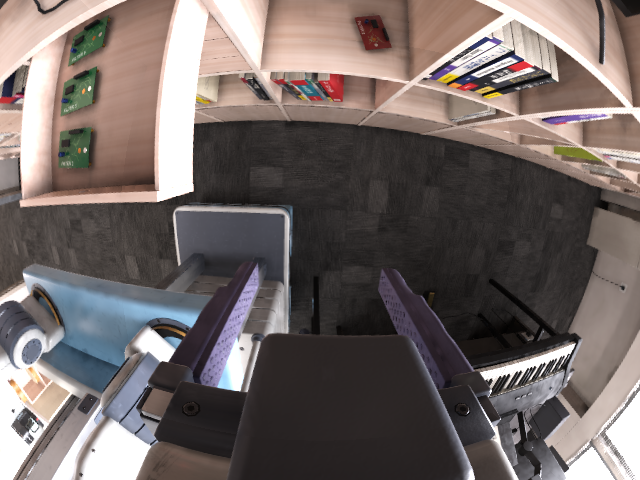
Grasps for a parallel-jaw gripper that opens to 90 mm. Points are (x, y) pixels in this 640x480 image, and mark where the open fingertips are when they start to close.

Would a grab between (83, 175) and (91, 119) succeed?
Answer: No

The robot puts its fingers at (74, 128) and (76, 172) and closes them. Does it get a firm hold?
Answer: Yes

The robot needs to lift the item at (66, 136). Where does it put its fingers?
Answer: [[76, 172], [77, 126]]

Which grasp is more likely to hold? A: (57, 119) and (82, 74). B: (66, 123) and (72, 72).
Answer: B

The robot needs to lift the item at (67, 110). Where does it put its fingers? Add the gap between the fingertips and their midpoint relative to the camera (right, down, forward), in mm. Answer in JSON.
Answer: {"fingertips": [[78, 118], [83, 68]], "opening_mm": 84, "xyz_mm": [-364, -224, 217]}

